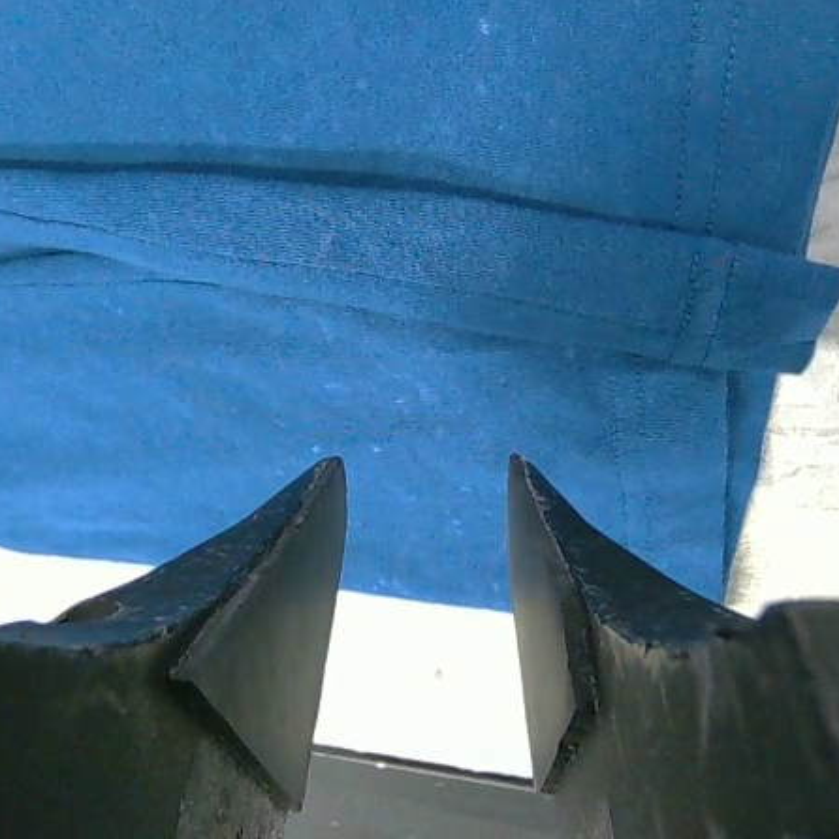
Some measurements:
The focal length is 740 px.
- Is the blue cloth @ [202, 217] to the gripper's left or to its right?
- Left.
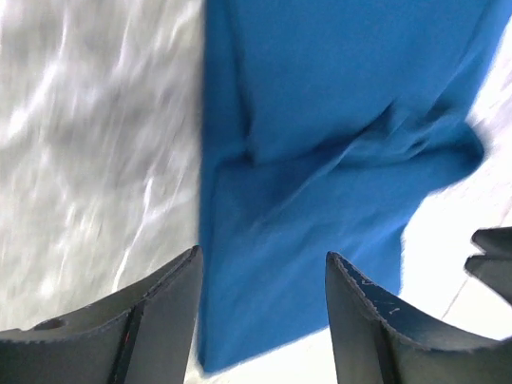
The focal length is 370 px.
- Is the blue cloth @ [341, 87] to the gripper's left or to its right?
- Right.
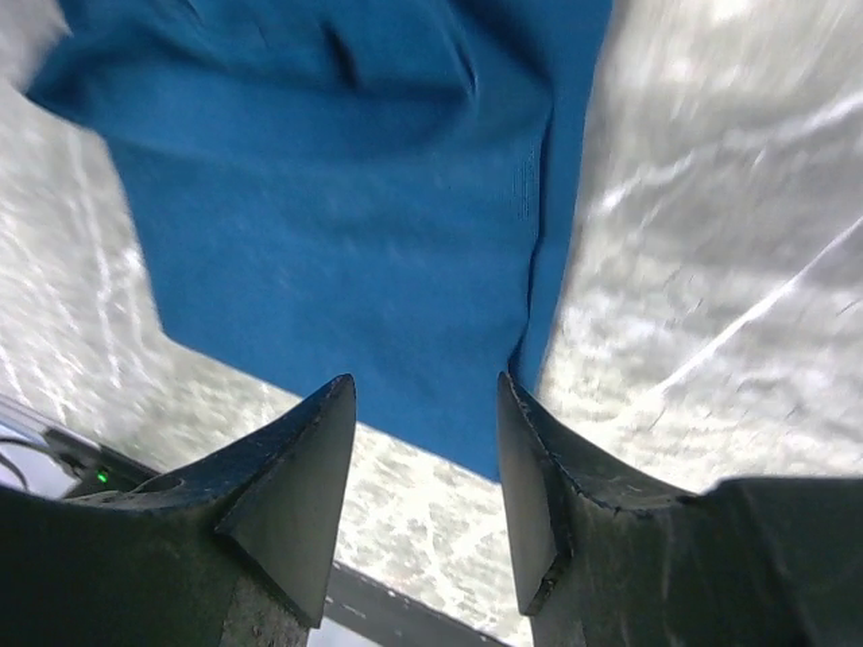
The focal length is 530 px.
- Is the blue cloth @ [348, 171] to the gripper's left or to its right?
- Left.
